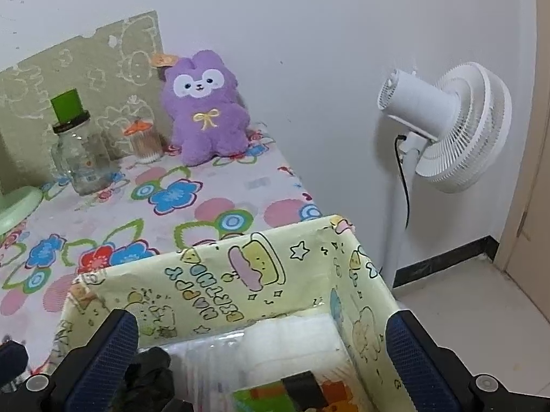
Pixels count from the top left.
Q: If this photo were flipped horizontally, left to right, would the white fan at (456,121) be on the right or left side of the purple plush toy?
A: Left.
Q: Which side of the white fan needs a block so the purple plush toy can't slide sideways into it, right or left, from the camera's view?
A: Left.
